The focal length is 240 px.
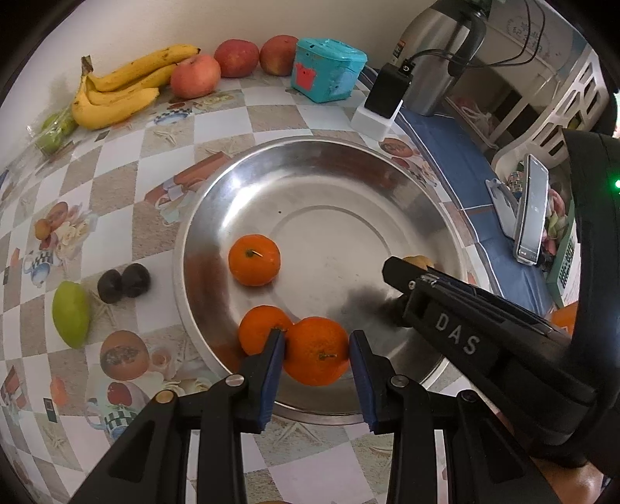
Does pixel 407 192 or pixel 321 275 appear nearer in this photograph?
pixel 321 275

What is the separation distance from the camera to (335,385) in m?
0.157

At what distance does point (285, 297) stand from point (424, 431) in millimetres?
139

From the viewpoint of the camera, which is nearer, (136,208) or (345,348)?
(345,348)

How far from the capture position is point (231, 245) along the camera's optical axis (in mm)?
178

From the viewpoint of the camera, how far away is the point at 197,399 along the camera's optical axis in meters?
0.069

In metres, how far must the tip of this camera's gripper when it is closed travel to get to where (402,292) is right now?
0.061

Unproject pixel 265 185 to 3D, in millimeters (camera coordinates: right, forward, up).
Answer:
(-43, 198, 77)

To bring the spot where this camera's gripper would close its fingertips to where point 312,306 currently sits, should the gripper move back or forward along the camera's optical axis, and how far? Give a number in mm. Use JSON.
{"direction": "forward", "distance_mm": 49}

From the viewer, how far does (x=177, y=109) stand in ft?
0.719

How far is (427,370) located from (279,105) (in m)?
0.333

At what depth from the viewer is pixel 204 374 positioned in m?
0.145

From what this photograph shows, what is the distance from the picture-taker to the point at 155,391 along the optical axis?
5.14 inches

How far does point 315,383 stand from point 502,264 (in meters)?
0.292

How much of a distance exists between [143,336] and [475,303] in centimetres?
20.2

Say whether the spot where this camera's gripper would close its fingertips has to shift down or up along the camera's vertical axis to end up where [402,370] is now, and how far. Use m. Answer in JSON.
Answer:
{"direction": "down", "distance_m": 0.041}

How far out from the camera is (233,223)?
18.3 centimetres

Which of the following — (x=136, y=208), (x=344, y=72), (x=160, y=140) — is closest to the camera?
(x=136, y=208)

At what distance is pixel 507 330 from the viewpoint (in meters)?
0.048

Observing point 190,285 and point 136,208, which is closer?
point 190,285

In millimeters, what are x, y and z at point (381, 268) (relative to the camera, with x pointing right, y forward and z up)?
(59, 202, 4)

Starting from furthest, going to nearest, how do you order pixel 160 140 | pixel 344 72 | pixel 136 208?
pixel 344 72
pixel 160 140
pixel 136 208

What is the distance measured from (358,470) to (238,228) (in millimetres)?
221

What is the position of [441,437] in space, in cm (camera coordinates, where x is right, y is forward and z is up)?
(11.8, 15.8, -15.3)

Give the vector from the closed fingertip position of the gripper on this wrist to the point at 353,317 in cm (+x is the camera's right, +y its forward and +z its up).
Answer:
(3.1, 5.3, 0.0)

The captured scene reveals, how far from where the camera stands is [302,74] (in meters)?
0.240

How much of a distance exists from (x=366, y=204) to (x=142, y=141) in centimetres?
26.8
